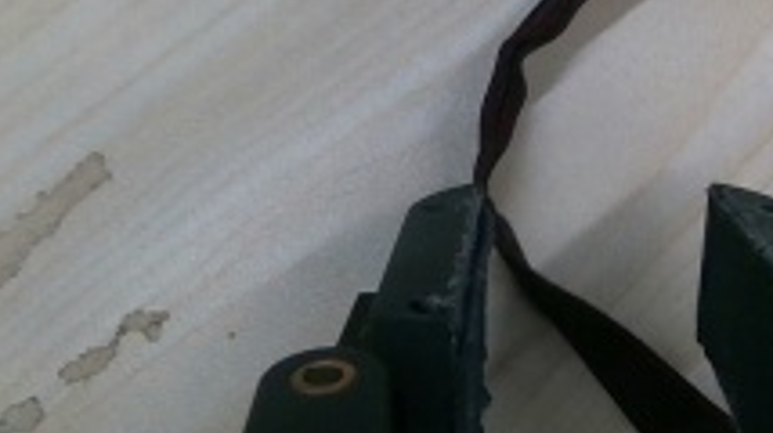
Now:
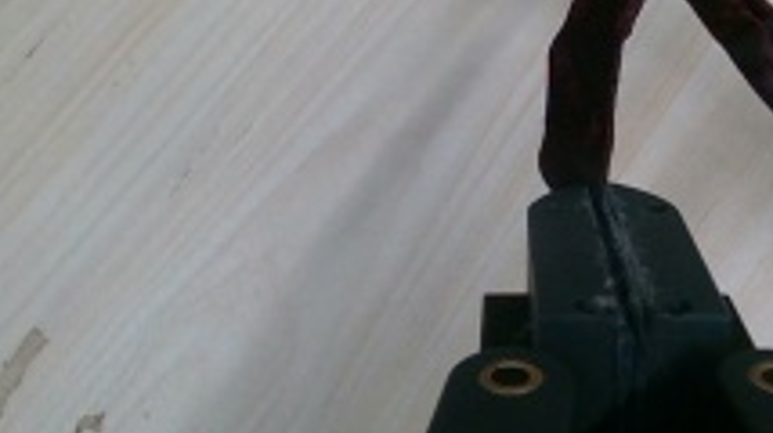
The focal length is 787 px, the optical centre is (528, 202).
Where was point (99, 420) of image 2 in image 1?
[157, 322]
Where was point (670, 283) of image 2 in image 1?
on the gripper
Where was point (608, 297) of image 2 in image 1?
on the gripper
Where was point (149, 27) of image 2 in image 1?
out of view
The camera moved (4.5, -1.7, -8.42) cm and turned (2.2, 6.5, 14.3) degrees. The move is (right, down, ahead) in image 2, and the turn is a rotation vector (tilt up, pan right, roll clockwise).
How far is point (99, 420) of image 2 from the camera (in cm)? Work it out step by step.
Match in image 1: (157, 322)
Lens distortion: small
Corrected for the turn = (157, 322) rotated by (-2.2, -6.5, -14.3) degrees = (87, 467)
Shift in y = 467 - 420 = 47 px
Pixels from centre = 467 - 202 = 265 px
Depth = (focal length * move down - pixels from centre * move ahead) / shift = (787 * (-1.7) - 265 * (-8.42)) / 47 = (-1337.9 - (-2231.3)) / 47 = 893.4 / 47 = 19.0 cm
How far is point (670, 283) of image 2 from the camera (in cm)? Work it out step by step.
Match in image 1: it moves with the camera, so can't triangulate
Estimated depth: about 8.7 cm
